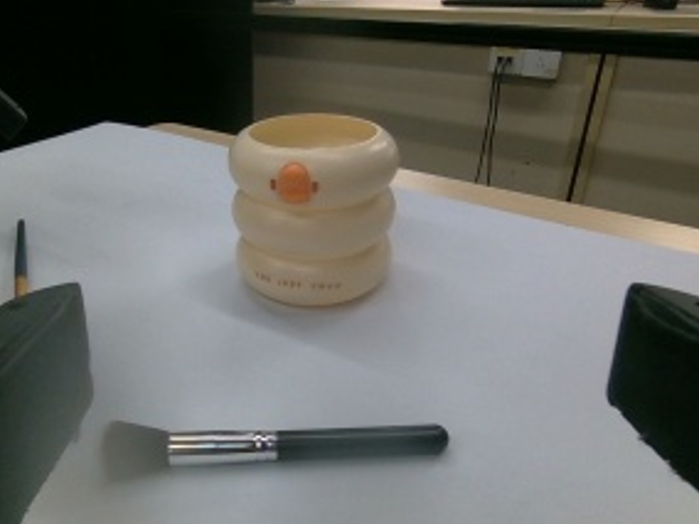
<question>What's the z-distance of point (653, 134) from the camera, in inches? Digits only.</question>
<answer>54.8</answer>
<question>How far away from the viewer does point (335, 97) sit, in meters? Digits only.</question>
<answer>1.728</answer>
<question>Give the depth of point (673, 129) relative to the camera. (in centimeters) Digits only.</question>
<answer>137.0</answer>
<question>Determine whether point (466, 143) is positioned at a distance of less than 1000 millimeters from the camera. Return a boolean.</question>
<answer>False</answer>
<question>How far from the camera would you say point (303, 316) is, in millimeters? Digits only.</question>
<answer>324</answer>
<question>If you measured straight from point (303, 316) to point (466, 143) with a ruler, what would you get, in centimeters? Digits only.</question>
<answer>136.4</answer>
